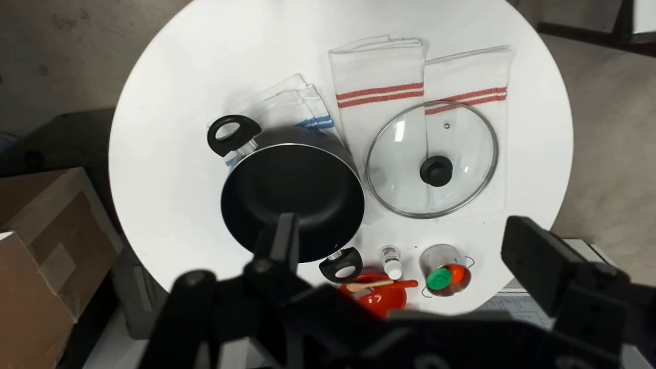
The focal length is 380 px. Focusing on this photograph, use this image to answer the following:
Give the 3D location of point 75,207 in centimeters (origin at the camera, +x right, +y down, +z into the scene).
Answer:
(-61.4, 5.2, 91.1)

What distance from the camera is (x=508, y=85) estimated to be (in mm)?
649

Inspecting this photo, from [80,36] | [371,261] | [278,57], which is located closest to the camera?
[278,57]

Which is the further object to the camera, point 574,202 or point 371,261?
point 574,202

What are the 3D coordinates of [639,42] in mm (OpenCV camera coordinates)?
(776, -359, 940)

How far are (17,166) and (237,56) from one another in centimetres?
94.8

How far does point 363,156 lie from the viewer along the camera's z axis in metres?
0.711

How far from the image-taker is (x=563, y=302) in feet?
0.312

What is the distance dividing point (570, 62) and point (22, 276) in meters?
1.736

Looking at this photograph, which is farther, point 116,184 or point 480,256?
point 480,256

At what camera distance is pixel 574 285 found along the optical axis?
0.337ft

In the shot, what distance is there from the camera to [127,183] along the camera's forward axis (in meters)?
0.728

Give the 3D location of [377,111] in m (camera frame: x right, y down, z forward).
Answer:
(0.086, -0.131, 0.668)

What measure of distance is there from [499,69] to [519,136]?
0.139 meters

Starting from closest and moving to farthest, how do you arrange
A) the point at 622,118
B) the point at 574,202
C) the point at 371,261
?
the point at 371,261 → the point at 622,118 → the point at 574,202

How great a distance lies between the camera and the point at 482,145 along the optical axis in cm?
70.4

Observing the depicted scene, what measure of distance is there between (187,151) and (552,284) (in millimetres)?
670

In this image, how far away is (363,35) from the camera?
60.4 cm

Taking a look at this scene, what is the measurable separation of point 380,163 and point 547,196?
355mm

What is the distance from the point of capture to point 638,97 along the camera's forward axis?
145.4 cm

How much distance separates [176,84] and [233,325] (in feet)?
2.004

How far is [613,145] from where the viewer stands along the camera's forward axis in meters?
1.549

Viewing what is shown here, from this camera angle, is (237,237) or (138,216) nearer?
(237,237)
